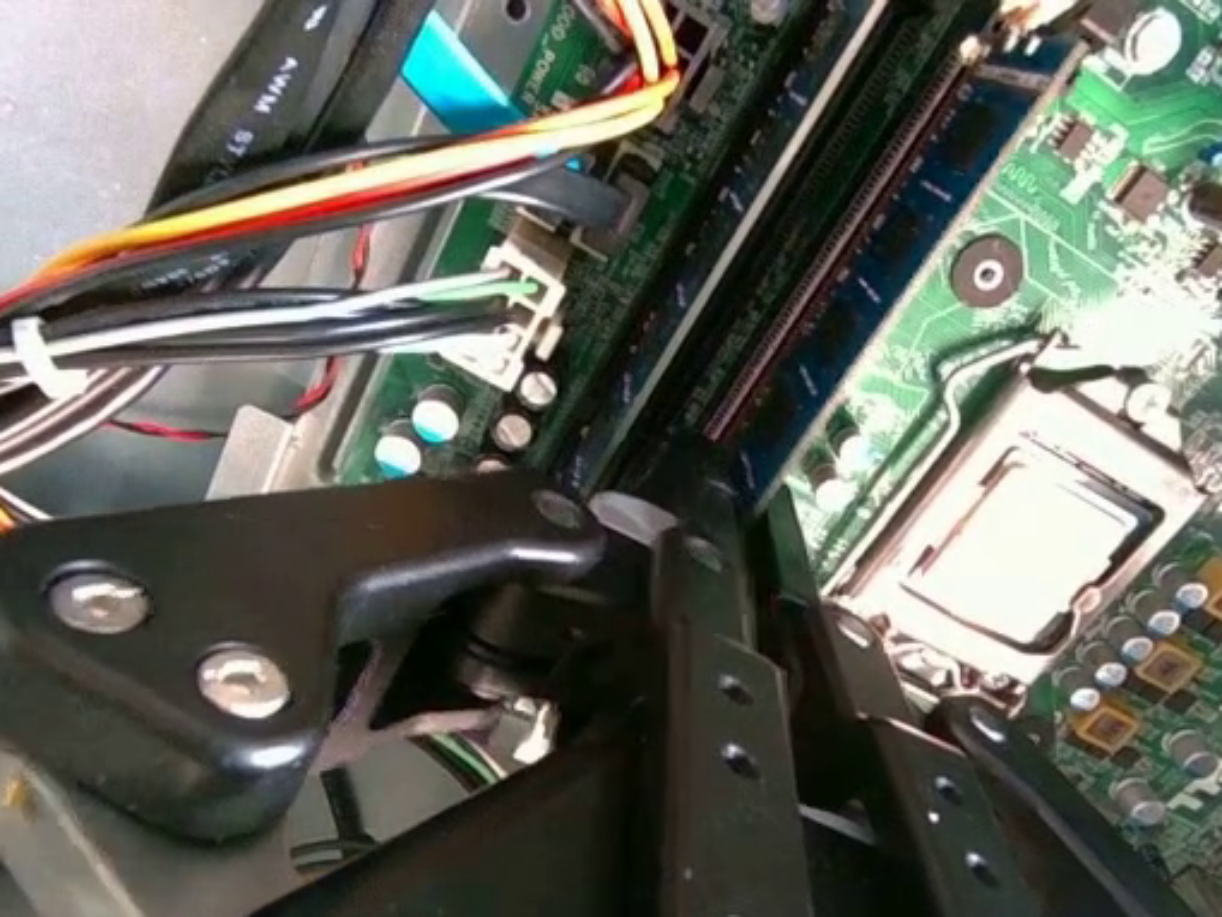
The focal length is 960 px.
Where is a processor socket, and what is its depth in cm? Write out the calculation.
Position in the image: (1062, 498)
Opposite edges: (924, 644), (1127, 423)
Span in pixels = √((1127 - 924)² + (644 - 423)²) = 300 px
Real span ≈ 5.5 cm
Depth = focal length · real span / span in pixels = 960 · 5.5 / 300 = 17.6 cm
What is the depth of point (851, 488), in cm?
17.6
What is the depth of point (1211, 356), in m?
0.165
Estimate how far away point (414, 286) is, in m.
0.120
